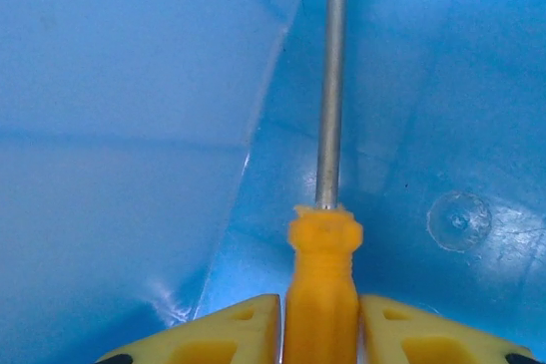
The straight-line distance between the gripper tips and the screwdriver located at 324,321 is 1.6 cm.
